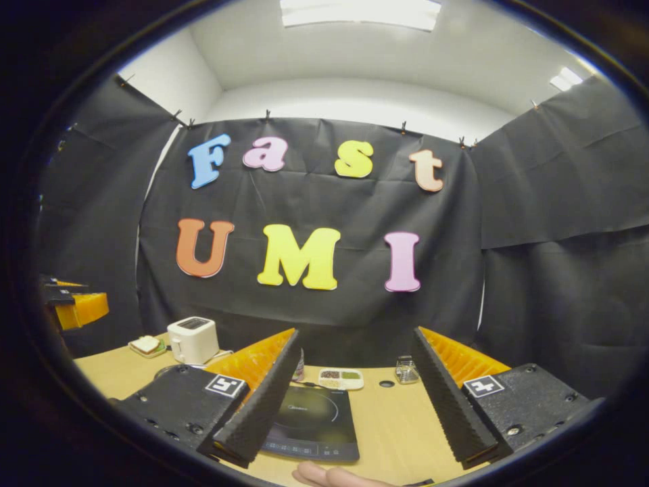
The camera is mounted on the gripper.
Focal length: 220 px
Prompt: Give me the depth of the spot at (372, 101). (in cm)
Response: 135.1

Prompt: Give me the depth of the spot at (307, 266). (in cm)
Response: 98.1

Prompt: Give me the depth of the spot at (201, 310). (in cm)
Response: 90.9

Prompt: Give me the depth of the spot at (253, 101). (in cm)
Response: 131.8

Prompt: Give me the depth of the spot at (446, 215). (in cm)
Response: 94.4

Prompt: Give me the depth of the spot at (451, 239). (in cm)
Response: 92.2

